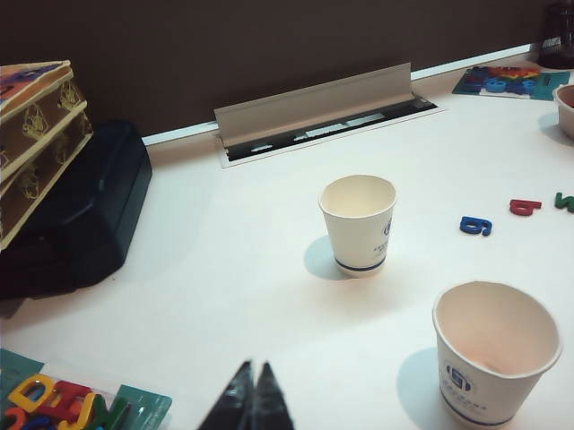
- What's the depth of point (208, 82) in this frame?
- The camera is 699 mm from point (208, 82).
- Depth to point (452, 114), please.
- Its depth is about 680 mm.
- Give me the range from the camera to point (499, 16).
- Roughly 783 mm from the viewpoint.
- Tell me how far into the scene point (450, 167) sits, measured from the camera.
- The depth is 552 mm.
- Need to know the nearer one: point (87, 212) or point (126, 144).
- The nearer one is point (87, 212).
